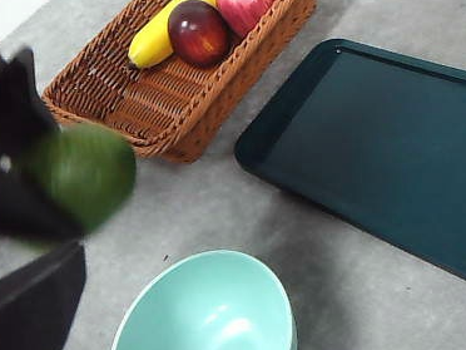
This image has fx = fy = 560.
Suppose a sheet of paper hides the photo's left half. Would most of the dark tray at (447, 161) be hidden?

No.

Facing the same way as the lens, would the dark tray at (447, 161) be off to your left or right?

Right.

